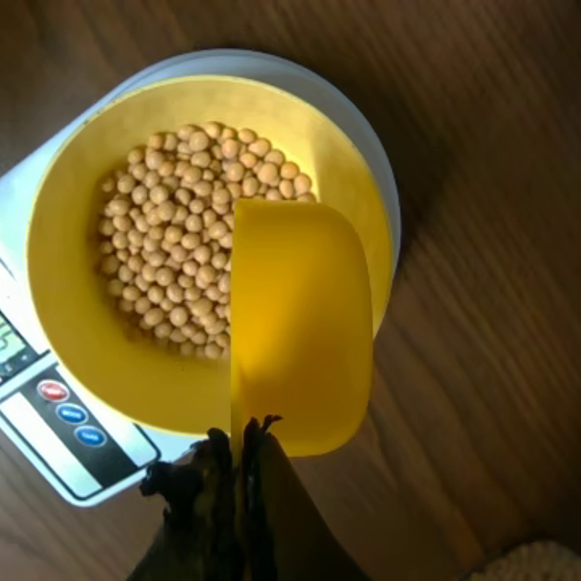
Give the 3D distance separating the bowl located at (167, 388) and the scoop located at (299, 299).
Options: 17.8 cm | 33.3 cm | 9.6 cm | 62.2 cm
9.6 cm
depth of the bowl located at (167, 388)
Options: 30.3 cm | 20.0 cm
20.0 cm
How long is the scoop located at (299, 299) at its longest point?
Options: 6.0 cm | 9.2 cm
6.0 cm
